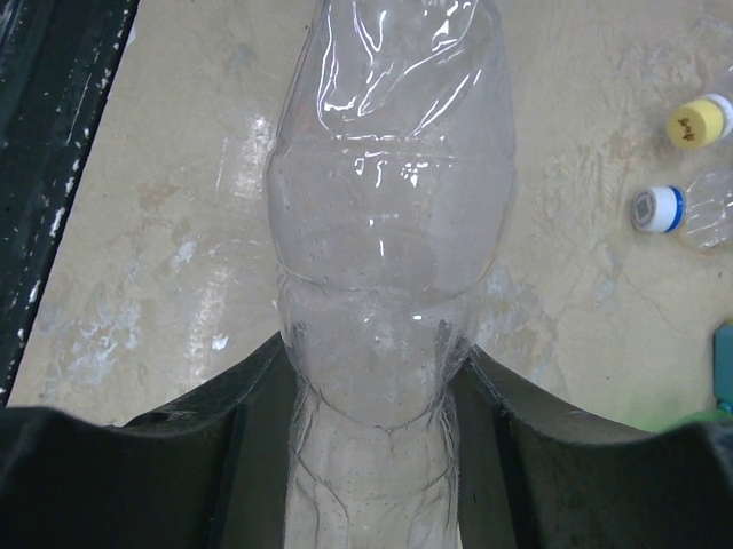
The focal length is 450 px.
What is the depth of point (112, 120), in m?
0.277
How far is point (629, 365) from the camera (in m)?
0.303
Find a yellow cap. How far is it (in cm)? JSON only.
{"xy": [695, 125], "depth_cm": 28.1}
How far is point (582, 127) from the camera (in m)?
0.313
